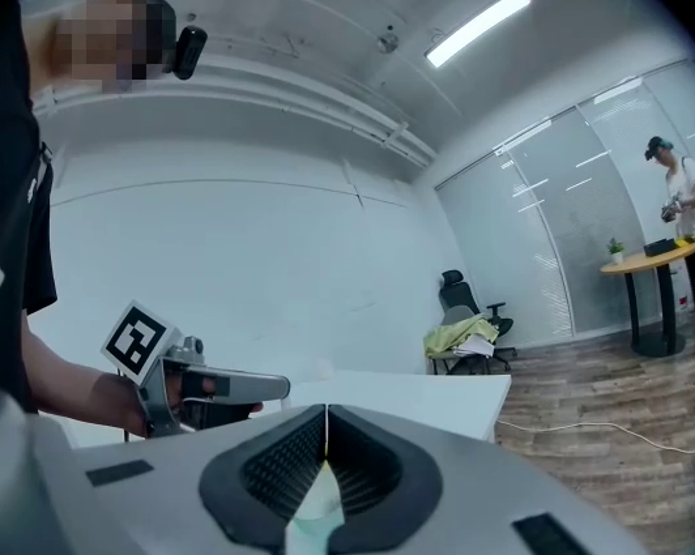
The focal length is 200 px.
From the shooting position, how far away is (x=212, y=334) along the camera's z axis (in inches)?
32.27

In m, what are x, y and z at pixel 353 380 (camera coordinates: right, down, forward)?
(0.030, 0.440, 0.774)

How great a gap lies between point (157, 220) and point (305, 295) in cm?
98.4

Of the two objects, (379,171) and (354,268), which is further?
(379,171)

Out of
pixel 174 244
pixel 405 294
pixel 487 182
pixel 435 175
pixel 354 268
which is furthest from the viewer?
pixel 435 175

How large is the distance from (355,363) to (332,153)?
1973 millimetres

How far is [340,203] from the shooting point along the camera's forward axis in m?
1.669

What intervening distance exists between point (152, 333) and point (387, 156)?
312.5 cm

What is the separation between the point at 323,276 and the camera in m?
1.324

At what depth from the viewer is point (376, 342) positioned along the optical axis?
1413mm

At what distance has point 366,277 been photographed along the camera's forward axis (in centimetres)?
155.6

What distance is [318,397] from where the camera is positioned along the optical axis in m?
0.675

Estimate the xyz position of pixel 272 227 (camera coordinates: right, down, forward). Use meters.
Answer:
(-0.479, -0.329, 1.215)

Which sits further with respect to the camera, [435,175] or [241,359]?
[435,175]

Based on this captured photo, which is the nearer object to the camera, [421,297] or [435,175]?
[421,297]

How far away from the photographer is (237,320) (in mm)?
915

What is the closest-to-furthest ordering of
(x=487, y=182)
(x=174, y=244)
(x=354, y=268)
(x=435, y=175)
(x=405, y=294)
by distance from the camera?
(x=174, y=244) → (x=354, y=268) → (x=405, y=294) → (x=487, y=182) → (x=435, y=175)

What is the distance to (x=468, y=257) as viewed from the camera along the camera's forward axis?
2262mm

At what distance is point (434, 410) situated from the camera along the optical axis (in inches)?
15.56

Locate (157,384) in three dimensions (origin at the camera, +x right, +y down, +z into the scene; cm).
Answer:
(-16.9, 9.2, 11.4)

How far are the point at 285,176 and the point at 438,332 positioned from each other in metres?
1.889

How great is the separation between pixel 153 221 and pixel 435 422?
1.486 meters

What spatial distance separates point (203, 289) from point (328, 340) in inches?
30.86
